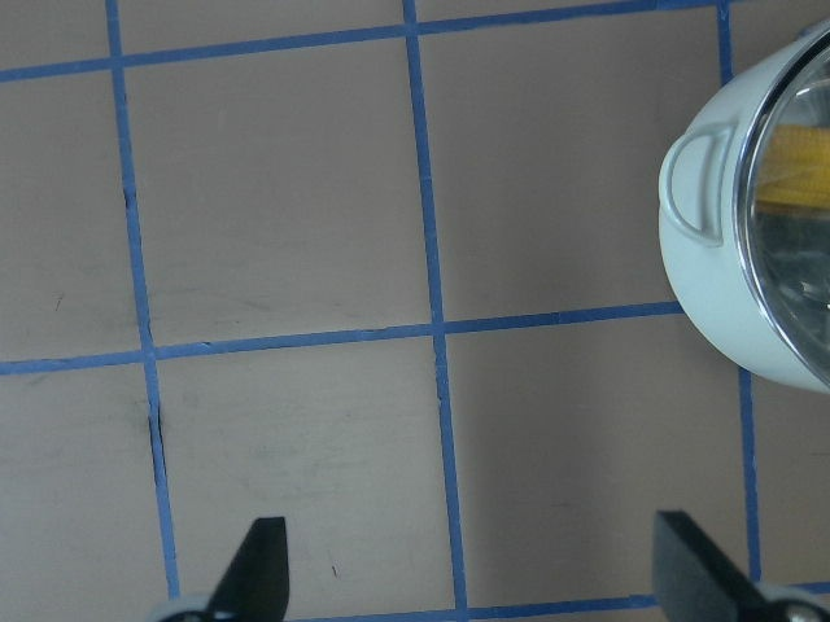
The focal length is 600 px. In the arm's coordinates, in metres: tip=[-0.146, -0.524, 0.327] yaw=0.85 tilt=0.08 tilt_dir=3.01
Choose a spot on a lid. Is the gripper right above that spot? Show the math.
Lid: pixel (782, 214)
Spot straight below the gripper: (453, 369)
Gap right in the image ≈ 0.224 m
Gap up in the image ≈ 0.113 m
Image right, in the arm's axes = (cos(yaw), sin(yaw)) = (cos(0.85), sin(0.85)) = (0.660, 0.751)
Image up, in the arm's axes = (-sin(yaw), cos(yaw)) = (-0.751, 0.660)
Move = gap right × image right + gap up × image up = 0.224 × (0.660, 0.751) + 0.113 × (-0.751, 0.660) = (0.063, 0.243) m
New position = tip + move = (-0.146, -0.524) + (0.063, 0.243) = (-0.083, -0.281) m
Distance to move = √(0.063² + 0.243²) = 0.251 m
Lined up (within 0.02 m)? 0.251 ≥ 0.02, so no
